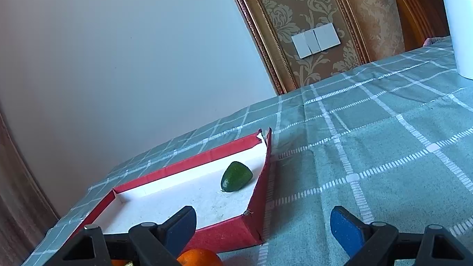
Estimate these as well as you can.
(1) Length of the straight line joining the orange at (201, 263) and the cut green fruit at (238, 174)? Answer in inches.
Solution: around 5.7 inches
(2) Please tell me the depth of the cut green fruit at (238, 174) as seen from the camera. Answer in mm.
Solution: around 307 millimetres
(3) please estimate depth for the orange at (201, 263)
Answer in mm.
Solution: around 172 millimetres
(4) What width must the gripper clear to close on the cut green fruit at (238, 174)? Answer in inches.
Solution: around 1.1 inches
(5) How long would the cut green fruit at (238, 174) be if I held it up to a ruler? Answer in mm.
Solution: around 41 millimetres
